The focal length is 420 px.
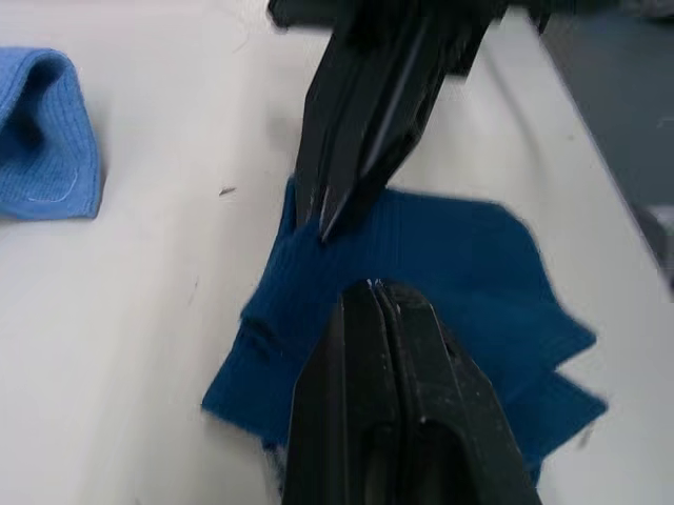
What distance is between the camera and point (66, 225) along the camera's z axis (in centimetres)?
16.1

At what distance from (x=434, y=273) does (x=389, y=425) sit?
70 millimetres

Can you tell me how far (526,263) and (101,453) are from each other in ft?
0.450

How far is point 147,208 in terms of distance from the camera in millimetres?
165

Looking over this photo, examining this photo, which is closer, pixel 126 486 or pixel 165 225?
pixel 126 486

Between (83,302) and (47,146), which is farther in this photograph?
(47,146)

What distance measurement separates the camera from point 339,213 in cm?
10.1

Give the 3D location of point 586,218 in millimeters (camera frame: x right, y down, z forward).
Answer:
(96, -13, 158)

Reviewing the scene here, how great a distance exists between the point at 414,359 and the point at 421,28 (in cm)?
8.3

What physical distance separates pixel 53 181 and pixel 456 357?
17.5 centimetres

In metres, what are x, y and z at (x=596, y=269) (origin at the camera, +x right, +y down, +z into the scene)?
(0.090, 0.006, 0.142)

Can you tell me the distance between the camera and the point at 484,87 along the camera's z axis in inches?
8.29

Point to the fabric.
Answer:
(442,263)

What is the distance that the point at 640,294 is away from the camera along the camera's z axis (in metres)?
0.138

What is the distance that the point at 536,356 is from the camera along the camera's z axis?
0.105 m

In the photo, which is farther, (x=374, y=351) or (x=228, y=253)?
(x=228, y=253)

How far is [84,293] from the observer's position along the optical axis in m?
0.142

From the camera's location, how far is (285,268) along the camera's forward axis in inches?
4.15
